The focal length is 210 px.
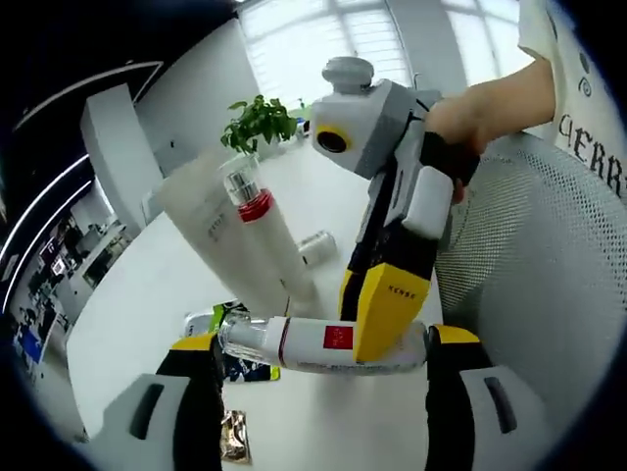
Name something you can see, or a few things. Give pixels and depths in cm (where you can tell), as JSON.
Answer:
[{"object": "small foil sachet", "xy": [235, 437]}, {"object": "potted plant", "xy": [257, 123], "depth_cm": 81.3}, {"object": "white table", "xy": [127, 324]}, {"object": "small white bottle", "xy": [323, 343], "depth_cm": 9.5}]

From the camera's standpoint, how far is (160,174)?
2.26 metres

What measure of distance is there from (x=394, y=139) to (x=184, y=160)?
3559mm

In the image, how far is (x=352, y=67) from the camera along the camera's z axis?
0.11 metres

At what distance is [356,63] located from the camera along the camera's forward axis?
0.11m

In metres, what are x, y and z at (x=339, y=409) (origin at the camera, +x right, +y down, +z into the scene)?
(0.018, 0.146, 0.127)

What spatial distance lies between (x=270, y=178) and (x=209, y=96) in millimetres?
2571

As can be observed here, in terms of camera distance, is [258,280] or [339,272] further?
[339,272]

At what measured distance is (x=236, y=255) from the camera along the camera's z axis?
0.14 m

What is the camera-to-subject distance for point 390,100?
0.342ft

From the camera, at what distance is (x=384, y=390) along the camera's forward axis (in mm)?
132

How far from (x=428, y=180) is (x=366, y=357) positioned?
89 millimetres

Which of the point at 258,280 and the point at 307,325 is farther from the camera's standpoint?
the point at 258,280

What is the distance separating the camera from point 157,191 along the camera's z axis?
0.283ft

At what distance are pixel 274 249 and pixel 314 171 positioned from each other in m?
0.44

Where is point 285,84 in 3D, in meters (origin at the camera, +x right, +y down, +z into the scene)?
(-0.382, -1.761, 1.948)

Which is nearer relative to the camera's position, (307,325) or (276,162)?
(307,325)

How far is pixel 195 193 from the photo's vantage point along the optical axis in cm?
11.3
